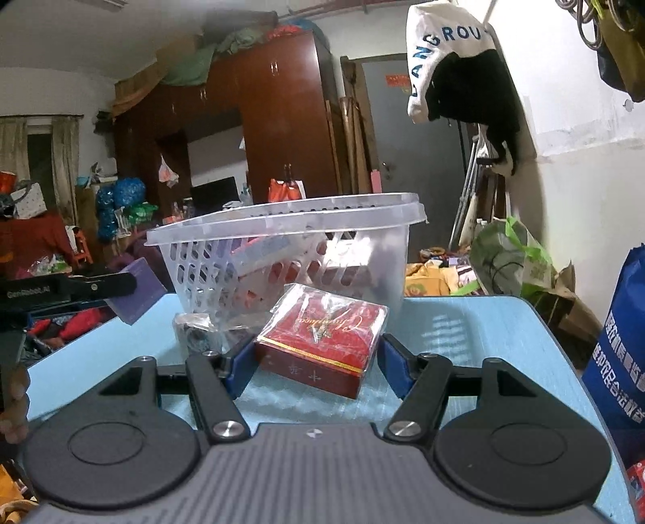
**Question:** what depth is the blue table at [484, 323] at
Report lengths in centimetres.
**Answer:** 27.2

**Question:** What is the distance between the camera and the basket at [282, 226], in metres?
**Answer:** 0.228

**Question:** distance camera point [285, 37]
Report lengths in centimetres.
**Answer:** 206.7

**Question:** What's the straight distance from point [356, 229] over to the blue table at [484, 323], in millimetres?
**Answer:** 176

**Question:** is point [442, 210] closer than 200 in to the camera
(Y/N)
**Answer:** Y

